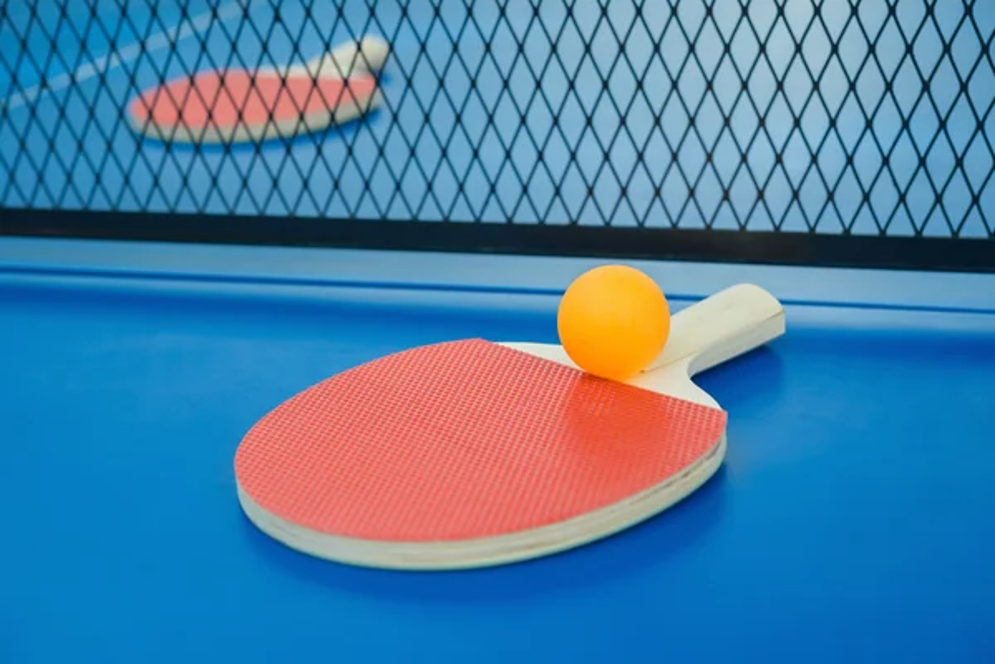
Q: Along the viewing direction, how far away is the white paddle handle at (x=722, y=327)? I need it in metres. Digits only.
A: 0.739
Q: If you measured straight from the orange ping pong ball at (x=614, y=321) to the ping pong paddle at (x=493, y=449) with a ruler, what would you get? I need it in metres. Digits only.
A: 0.068
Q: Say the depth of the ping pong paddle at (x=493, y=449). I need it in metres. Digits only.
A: 0.657
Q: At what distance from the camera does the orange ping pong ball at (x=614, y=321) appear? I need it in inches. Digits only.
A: 27.1
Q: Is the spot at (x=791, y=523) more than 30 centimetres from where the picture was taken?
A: yep
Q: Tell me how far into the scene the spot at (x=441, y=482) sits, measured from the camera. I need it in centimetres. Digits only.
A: 63.8
